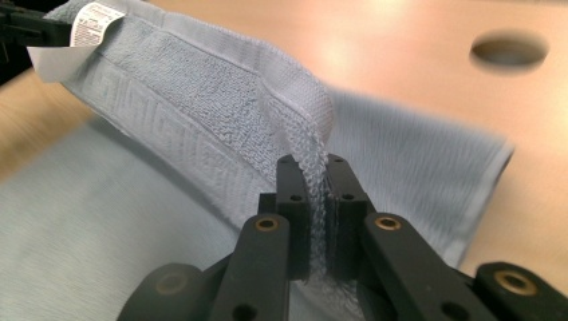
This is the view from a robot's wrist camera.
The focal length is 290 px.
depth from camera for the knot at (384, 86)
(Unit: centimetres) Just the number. Not in the image
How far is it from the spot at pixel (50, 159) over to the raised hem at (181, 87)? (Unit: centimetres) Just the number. 20.8
